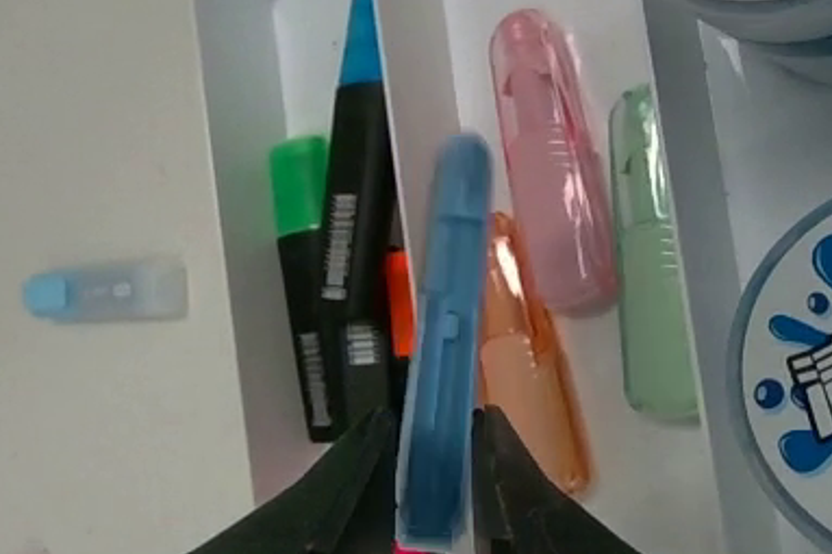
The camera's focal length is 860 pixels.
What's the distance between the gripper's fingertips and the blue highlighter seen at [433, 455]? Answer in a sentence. The gap is 6 mm.
